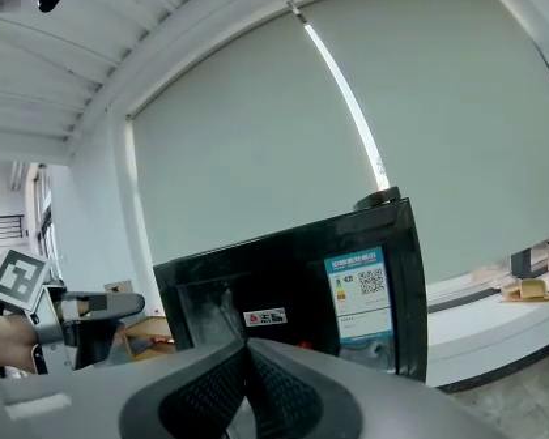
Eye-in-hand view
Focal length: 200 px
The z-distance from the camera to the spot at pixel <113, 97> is 129 centimeters.
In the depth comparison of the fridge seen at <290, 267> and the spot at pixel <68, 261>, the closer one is the fridge seen at <290, 267>.
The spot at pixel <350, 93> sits 96 centimeters from the camera.
